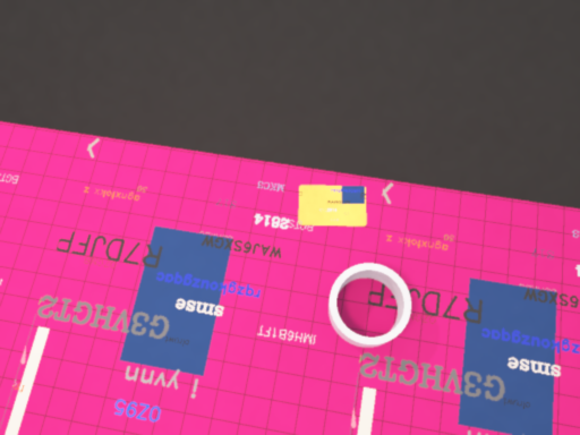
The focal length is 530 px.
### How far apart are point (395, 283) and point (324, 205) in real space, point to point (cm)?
14 cm

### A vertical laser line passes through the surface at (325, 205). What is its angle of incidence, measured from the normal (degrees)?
0 deg

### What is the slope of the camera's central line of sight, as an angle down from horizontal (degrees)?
72 deg

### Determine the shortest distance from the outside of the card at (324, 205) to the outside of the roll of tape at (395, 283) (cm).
6 cm

